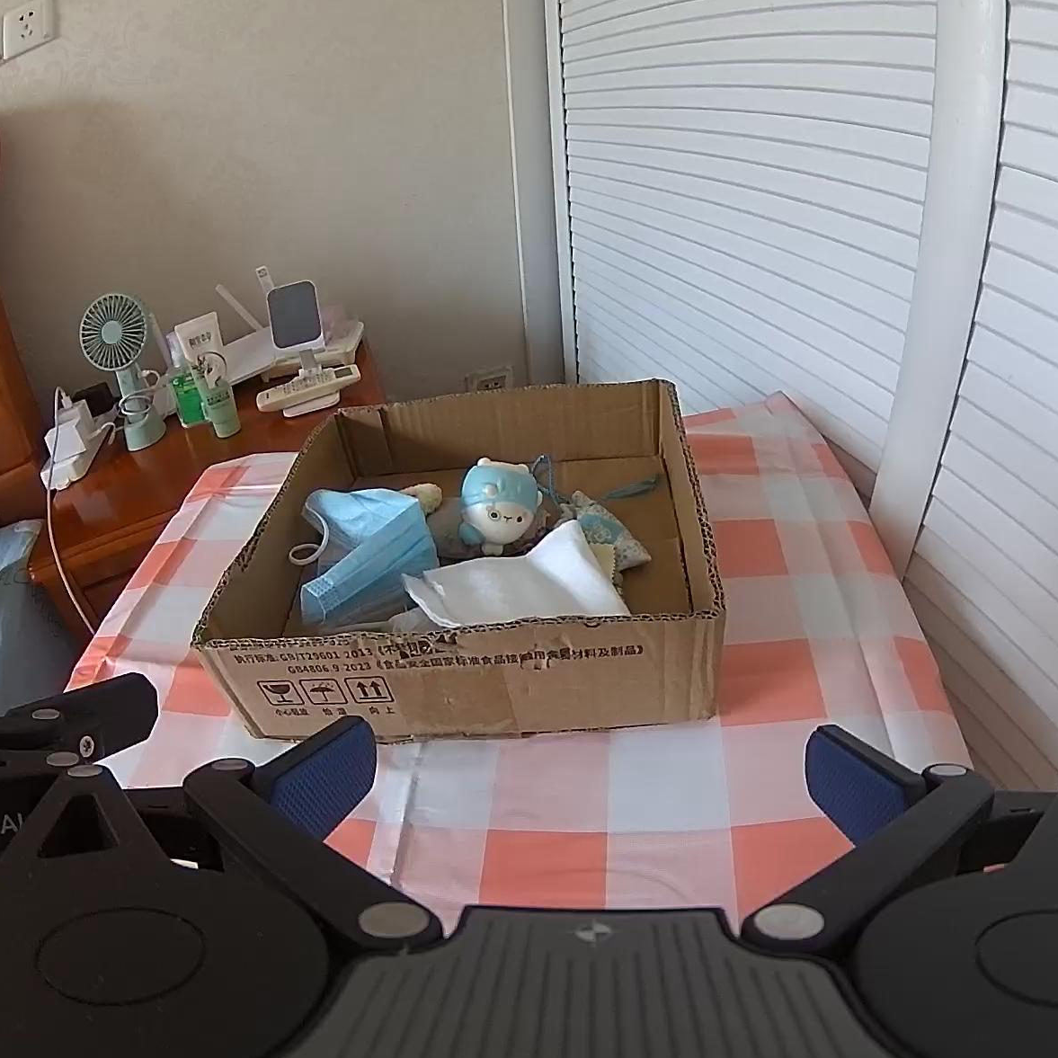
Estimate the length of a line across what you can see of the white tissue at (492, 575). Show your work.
Real span ≈ 10.7 cm
Edges: (403, 581), (599, 568)
Span in the image = sqrt((599 - 403)^2 + (581 - 568)^2) = 196 px
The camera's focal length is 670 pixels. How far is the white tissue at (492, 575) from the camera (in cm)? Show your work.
Distance from the camera = focal length * real span / span in the image = 670 * 10.7 / 196 = 36.6 cm
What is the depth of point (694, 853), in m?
0.277
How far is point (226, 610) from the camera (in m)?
0.314
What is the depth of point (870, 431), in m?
0.504
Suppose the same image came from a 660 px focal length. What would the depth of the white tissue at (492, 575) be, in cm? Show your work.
Distance from the camera = focal length * real span / span in the image = 660 * 10.7 / 196 = 36.0 cm
